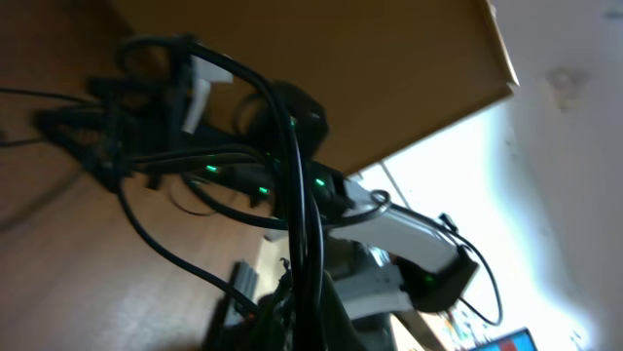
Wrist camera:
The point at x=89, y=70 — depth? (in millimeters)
about 626 mm
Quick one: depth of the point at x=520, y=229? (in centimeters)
about 304.1 cm
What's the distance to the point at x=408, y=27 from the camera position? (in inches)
about 30.8 in
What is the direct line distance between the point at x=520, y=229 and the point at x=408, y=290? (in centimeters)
about 319.9 cm
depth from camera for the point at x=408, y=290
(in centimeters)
about 47.2 cm
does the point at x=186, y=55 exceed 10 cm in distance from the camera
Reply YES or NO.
YES
